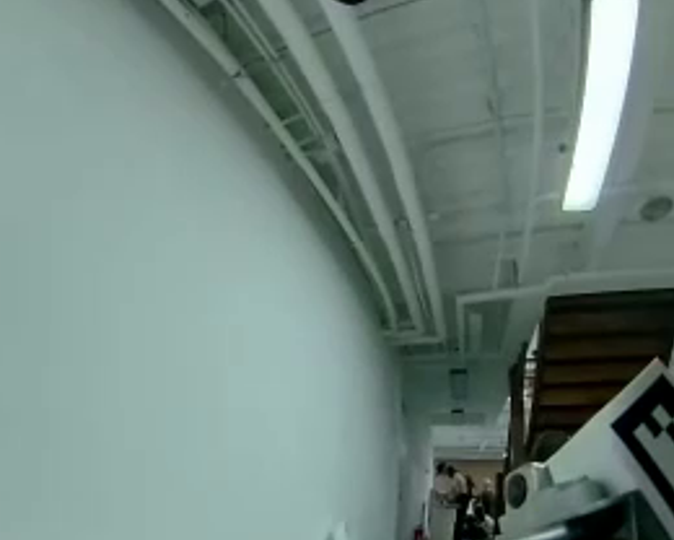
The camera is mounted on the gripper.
### What depth does the camera see pixel <382, 530> at, in m? Return JSON.
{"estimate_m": 2.79}

### From this vantage point, how far off is pixel <149, 55>, in m? Return JSON.
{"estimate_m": 1.06}

### Between pixel <250, 302> and pixel <312, 440>, which is further from where the shot was taken? Return JSON.
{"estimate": "pixel <312, 440>"}

### From where the camera stands, is pixel <156, 455> or pixel <237, 76> closer? Return JSON.
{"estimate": "pixel <156, 455>"}

### Estimate the true distance between pixel <312, 440> and pixel <403, 414>. (in m) Return JSON.
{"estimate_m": 2.71}

### Find the distance between pixel <403, 414> and the camera. (in m) Return JSON.
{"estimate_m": 4.06}

### Kindly provide the distance between pixel <156, 455> and pixel <382, 530>. (in m) Return JSON.
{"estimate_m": 2.77}

